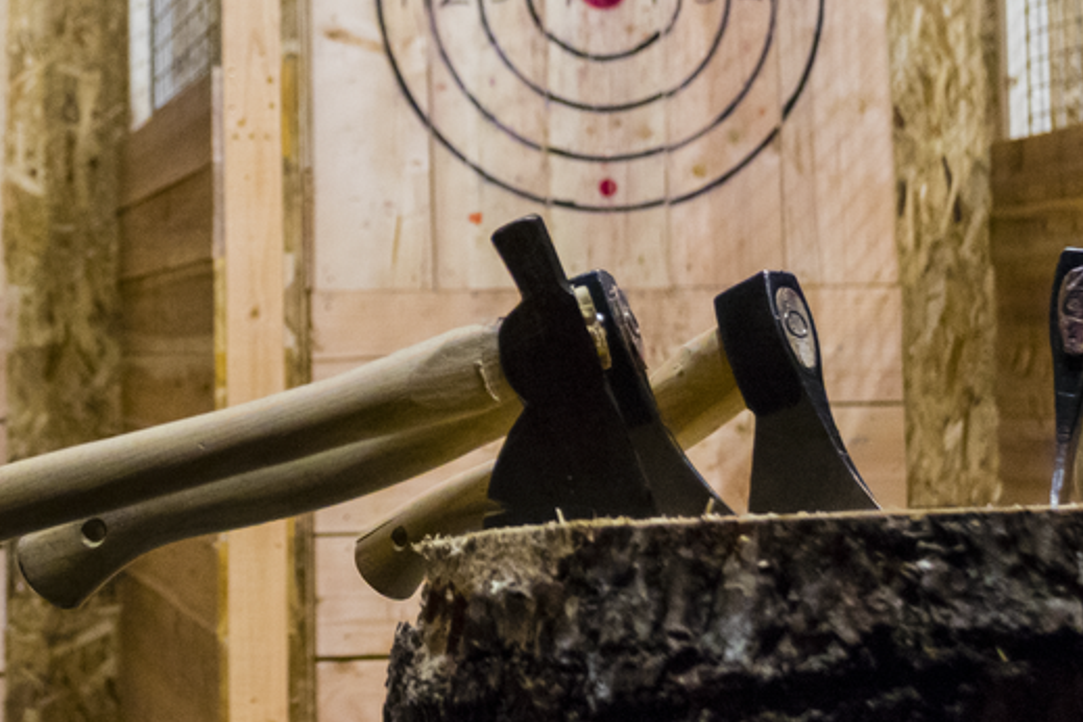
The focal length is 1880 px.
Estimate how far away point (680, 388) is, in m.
1.164
